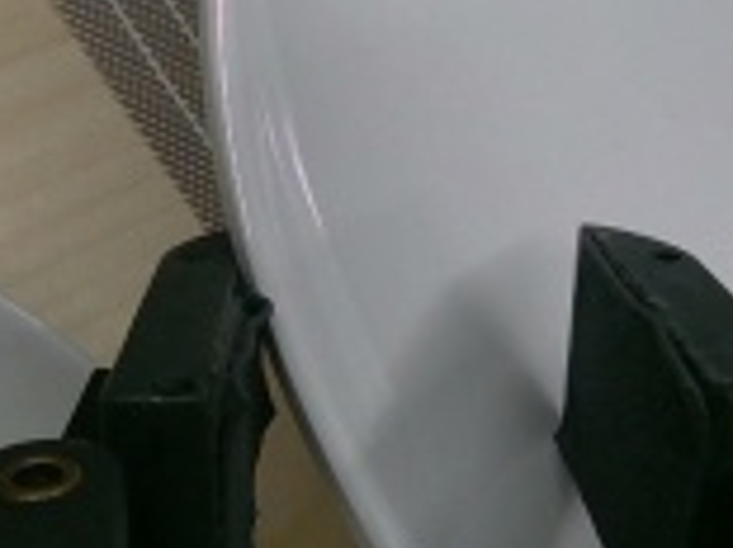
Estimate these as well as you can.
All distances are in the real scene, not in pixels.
Please compute the straight-line distance between pixel (536, 219) and pixel (49, 318). Reply in plain English. Answer: Around 10.8cm, point to point.
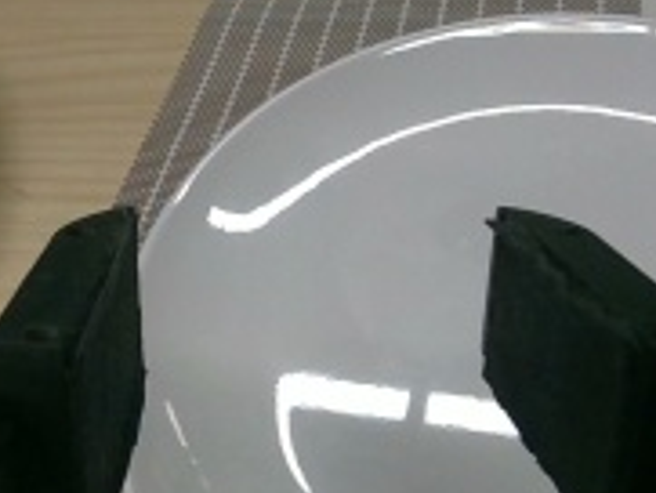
Please compute the straight-line distance between pixel (161, 277) and pixel (588, 172). Reply in plain English. Answer: Around 11.9cm, point to point.
